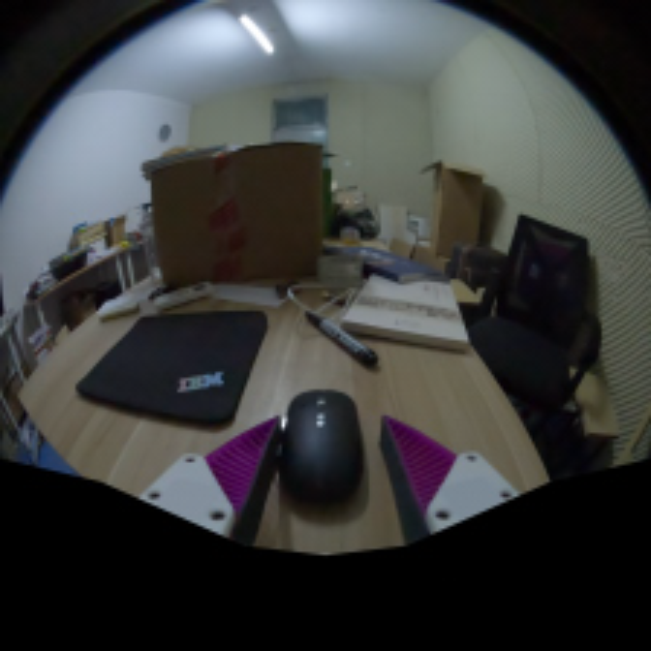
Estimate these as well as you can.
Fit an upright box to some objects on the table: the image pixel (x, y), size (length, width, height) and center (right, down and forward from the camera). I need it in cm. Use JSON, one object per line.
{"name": "black computer mouse", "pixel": [321, 460], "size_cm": [7.5, 5.4, 3.7], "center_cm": [-0.2, 8.7, 16.2]}

